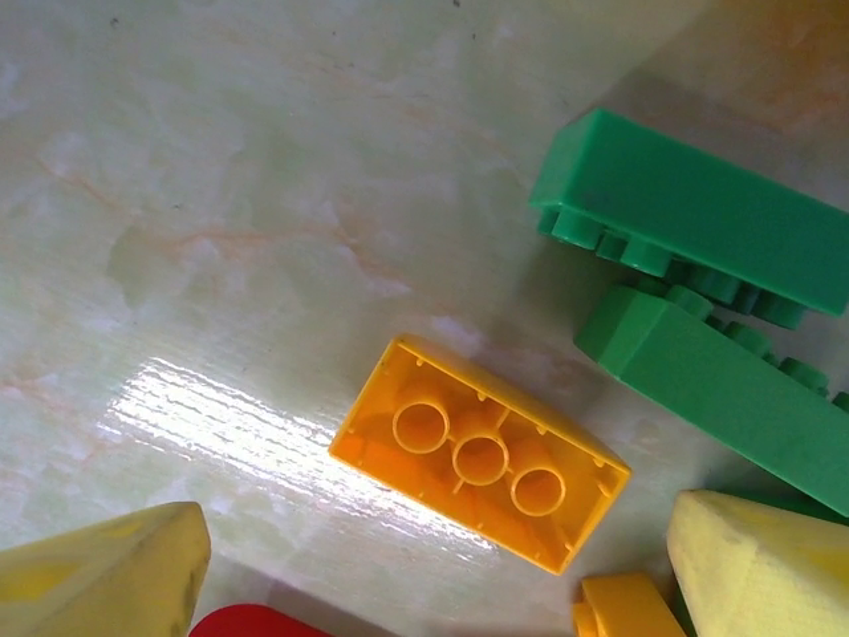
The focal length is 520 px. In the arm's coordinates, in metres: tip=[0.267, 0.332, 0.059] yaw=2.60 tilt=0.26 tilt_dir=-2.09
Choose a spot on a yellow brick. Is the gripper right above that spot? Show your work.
Yellow brick: at (478, 453)
Spot straight below the gripper: (437, 461)
Offset right in the picture ≈ 0.009 m
Offset up in the picture ≈ 0.000 m
Picture right, in the arm's axes = (cos(yaw), sin(yaw)) = (cos(2.60), sin(2.60)) = (-0.857, 0.516)
Picture up, in the arm's axes = (-sin(yaw), cos(yaw)) = (-0.516, -0.857)
Move = offset right × picture right + offset up × picture up = 0.009 × (-0.857, 0.516) + 0.000 × (-0.516, -0.857) = (-0.008, 0.005) m
New position = tip + move = (0.267, 0.332) + (-0.008, 0.005) = (0.259, 0.337) m
Length of the move = √((-0.008)² + 0.005²) = 0.009 m
Lined up (within 0.02 m)? 0.009 < 0.02, so yes
